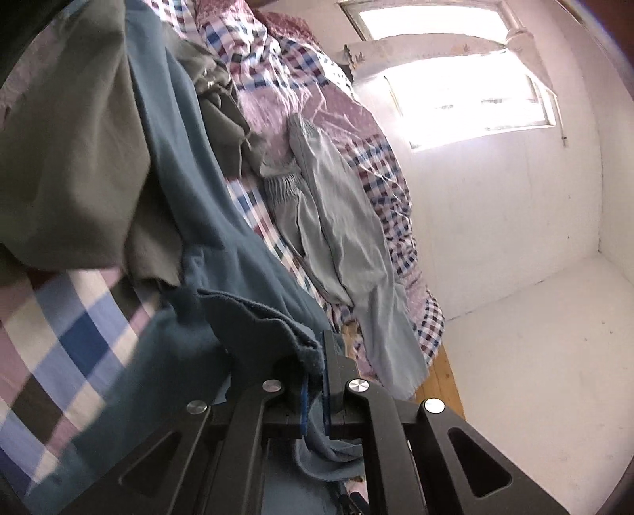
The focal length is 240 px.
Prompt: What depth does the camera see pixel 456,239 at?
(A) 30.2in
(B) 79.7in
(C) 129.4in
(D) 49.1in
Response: D

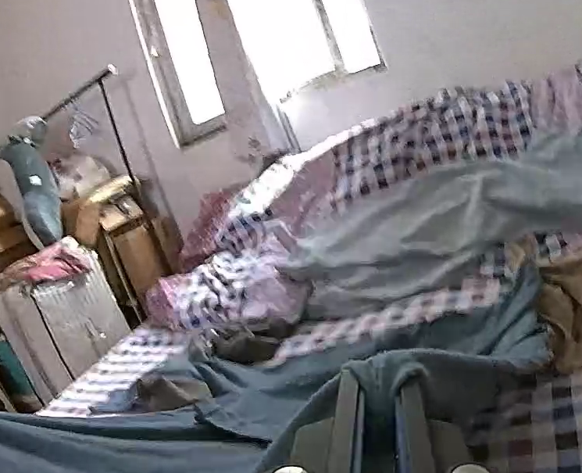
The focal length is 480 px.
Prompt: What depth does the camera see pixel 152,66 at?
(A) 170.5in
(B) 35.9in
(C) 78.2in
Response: C

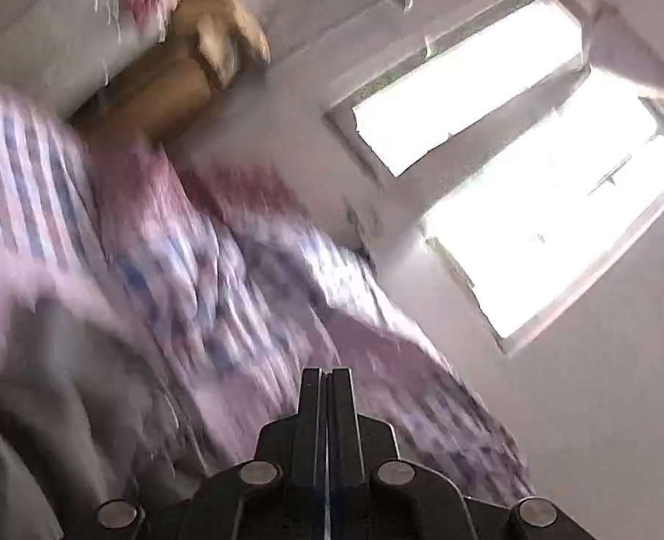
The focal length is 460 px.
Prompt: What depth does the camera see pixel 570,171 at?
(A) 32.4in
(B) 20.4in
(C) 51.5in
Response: C

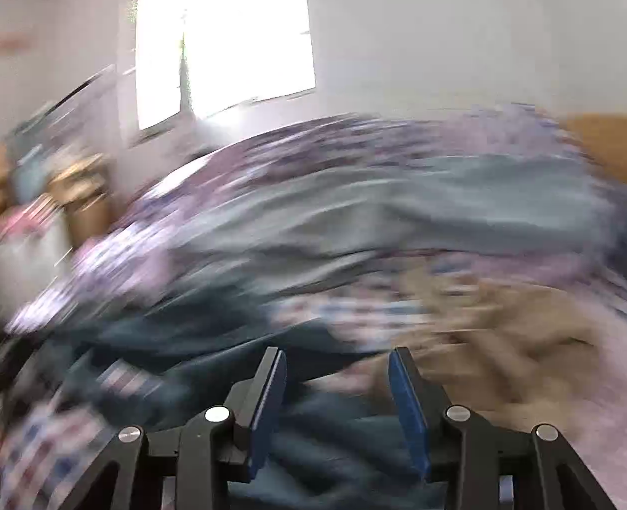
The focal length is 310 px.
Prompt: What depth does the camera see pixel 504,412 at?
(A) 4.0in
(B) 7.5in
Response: B

